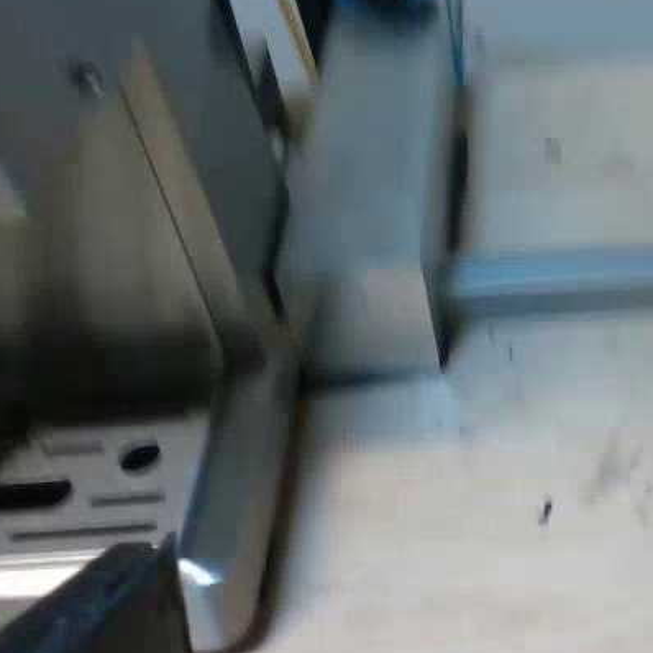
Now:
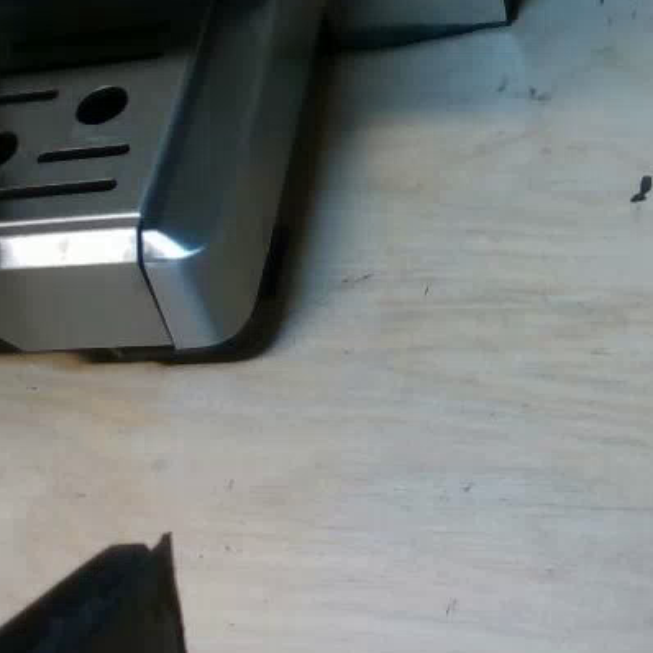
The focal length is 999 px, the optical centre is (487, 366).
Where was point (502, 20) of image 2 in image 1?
[436, 365]
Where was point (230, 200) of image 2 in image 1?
[241, 537]
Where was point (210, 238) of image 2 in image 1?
[227, 567]
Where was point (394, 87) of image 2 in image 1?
[355, 421]
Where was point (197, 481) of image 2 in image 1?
out of view
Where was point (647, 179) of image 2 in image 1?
[548, 504]
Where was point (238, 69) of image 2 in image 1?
[244, 428]
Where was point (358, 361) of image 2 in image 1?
out of view
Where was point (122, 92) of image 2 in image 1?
[156, 449]
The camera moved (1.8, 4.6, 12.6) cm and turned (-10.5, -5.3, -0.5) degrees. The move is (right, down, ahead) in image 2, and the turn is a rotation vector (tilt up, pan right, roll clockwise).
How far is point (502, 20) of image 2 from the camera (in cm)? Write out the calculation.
Match in image 1: (436, 365)
Lens distortion: small
Corrected for the turn = (436, 365) rotated by (10.5, 5.3, 0.5) degrees = (529, 180)
Shift in y = 180 - 20 = 160 px
Pixels from centre = 180 - 366 = -186 px
Depth = (focal length × move down - pixels from centre × move ahead) / shift = (999 × 4.6 - (-186) × 12.6) / 160 = (4595.4 - (-2343.6)) / 160 = 6939 / 160 = 43.4 cm
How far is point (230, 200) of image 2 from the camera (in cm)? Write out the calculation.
Match in image 1: (241, 537)
Lens distortion: small
Corrected for the turn = (241, 537) rotated by (10.5, 5.3, 0.5) degrees = (339, 349)
Shift in y = 349 - 200 = 149 px
Pixels from centre = 349 - 366 = -17 px
Depth = (focal length × move down - pixels from centre × move ahead) / shift = (999 × 4.6 - (-17) × 12.6) / 149 = (4595.4 - (-214.2)) / 149 = 4809.6 / 149 = 32.3 cm
